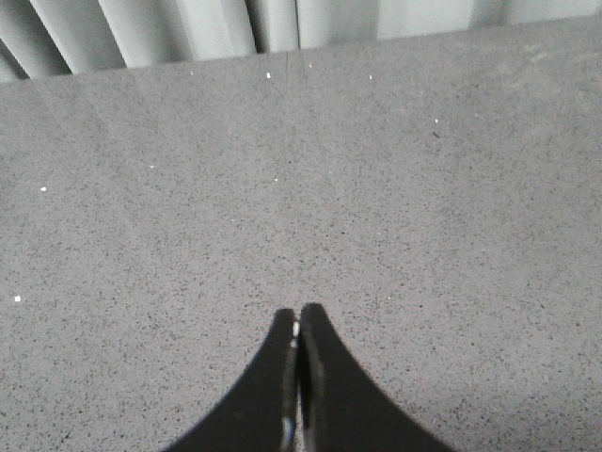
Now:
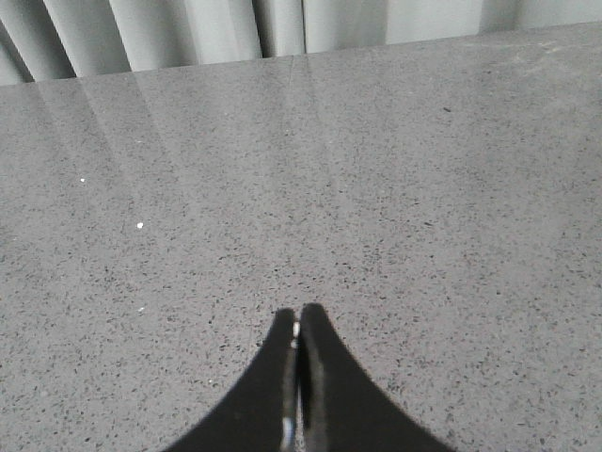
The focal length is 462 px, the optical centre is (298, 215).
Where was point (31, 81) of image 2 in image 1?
[26, 78]
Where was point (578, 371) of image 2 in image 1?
[526, 415]
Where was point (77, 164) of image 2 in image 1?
[99, 194]
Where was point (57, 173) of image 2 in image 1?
[83, 205]
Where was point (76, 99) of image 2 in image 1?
[79, 106]
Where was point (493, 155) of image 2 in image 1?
[474, 194]
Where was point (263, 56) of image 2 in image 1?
[258, 50]
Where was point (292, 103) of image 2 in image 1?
[291, 119]
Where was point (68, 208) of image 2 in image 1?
[102, 247]
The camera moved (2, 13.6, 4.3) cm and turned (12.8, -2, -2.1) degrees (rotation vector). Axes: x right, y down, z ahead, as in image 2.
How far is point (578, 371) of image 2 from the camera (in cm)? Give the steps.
Match in image 1: (526, 415)
Lens distortion: small
Without the rotation = (526, 415) rotated by (-12.8, 2, 2.1) degrees = (570, 570)
Parallax in y = 570 - 371 = 199 px
Pixels from centre = 570 - 215 = 355 px
Depth = (focal length × move down - pixels from centre × move ahead) / parallax = (462 × 13.6 - 355 × 4.3) / 199 = (6283.2 - 1526.5) / 199 = 4756.7 / 199 = 23.9 cm
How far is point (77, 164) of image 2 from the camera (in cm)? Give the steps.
Match in image 1: (99, 194)
Lens distortion: small
Without the rotation = (99, 194) rotated by (-12.8, 2, 2.1) degrees = (114, 291)
Parallax in y = 291 - 164 = 127 px
Pixels from centre = 291 - 215 = 76 px
Depth = (focal length × move down - pixels from centre × move ahead) / parallax = (462 × 13.6 - 76 × 4.3) / 127 = (6283.2 - 326.8) / 127 = 5956.4 / 127 = 46.9 cm
